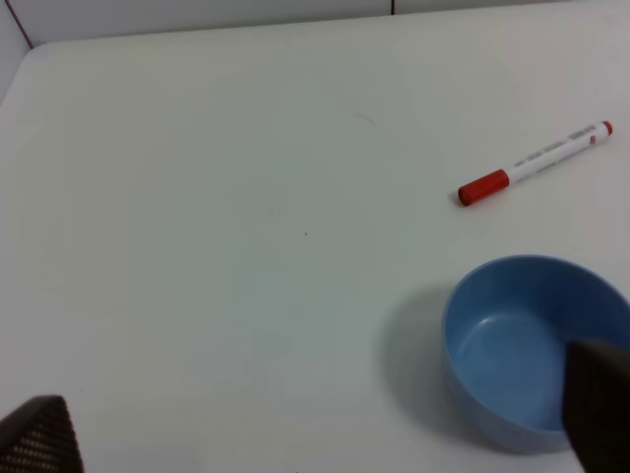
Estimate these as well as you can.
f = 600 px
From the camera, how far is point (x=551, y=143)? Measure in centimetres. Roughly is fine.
About 54 centimeters.

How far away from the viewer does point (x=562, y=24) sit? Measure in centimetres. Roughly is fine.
Depth: 65 centimeters.

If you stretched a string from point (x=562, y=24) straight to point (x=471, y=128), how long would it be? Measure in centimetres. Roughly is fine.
Just about 21 centimeters.

